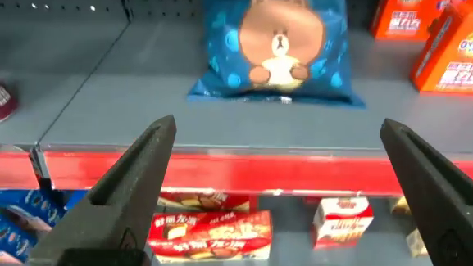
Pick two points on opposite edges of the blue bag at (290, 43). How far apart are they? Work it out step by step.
True span ≈ 16.3 cm
Endpoints: (205, 40), (347, 46)
Apparent span = √((347 − 205)² + (46 − 40)²) = 142 px
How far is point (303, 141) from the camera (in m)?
0.277
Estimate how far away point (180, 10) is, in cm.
45.3
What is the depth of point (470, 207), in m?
0.076
